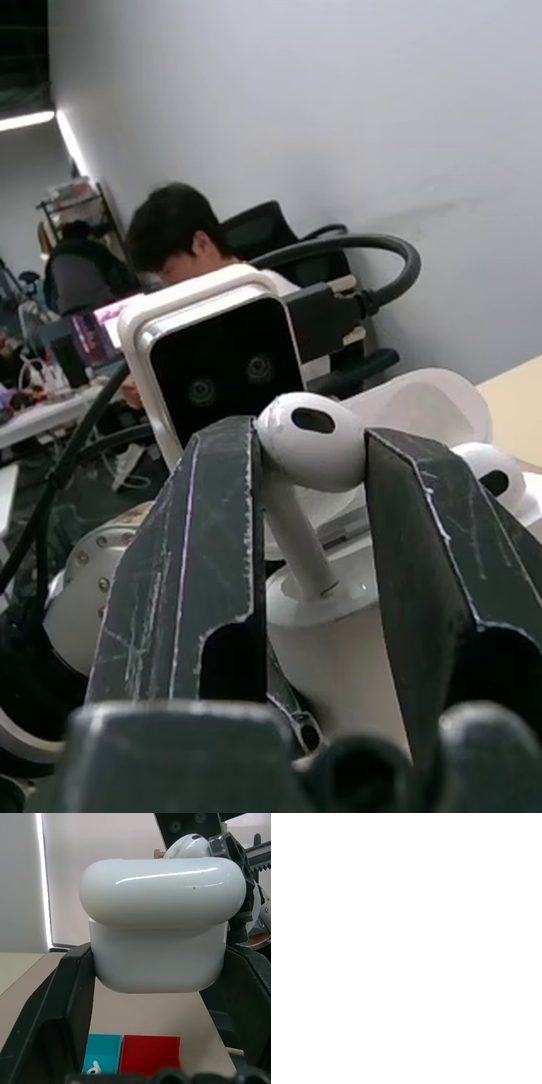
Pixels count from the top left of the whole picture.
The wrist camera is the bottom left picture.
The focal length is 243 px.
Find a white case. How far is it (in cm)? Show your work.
Pixel: (161, 927)
Edge pixels: (89, 927), (227, 924)
Size in pixels = sqrt((227 - 89)^2 + (927 - 924)^2) = 138 px
Physical size: about 4.9 cm
Depth = focal length * physical size / size in pixels = 243 * 4.9 / 138 = 8.6 cm
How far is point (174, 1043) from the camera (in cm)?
29.8
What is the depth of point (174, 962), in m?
0.090
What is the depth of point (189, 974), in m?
0.091
